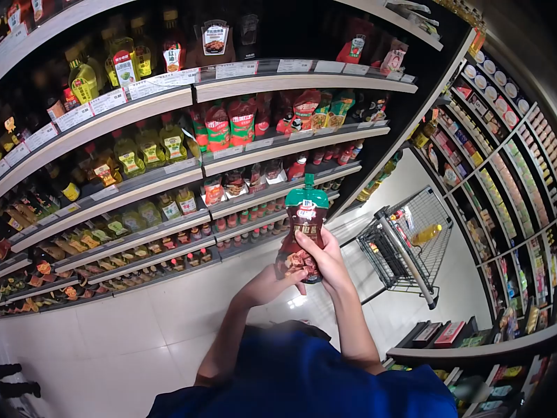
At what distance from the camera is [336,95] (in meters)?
0.648

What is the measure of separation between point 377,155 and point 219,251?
1.226 m

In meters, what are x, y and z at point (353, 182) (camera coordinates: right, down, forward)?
(0.511, -0.180, 1.394)

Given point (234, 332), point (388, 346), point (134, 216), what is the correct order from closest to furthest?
1. point (234, 332)
2. point (134, 216)
3. point (388, 346)

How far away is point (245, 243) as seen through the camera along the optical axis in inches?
61.55

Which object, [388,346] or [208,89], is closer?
[208,89]

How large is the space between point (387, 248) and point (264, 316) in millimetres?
1102

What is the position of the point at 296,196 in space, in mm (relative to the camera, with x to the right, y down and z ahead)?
(32, -22, 368)

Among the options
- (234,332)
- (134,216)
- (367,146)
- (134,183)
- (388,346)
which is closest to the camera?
(234,332)

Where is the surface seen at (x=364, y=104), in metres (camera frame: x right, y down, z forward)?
(0.375, -0.444, 0.786)

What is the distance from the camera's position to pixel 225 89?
0.392m

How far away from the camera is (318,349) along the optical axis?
16.60 inches

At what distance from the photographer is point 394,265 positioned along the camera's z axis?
107.9 cm

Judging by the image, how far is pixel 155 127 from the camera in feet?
1.722

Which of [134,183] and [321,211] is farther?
[134,183]

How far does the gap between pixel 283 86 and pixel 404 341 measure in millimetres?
2264

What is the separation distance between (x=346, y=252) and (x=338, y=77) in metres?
1.695

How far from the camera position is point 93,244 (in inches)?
26.26

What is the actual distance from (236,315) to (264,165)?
2.361ft

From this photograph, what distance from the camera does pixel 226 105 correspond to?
1.656 ft

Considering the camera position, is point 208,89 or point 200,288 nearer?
point 208,89

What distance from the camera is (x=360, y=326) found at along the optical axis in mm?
360

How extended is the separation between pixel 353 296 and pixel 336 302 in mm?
36
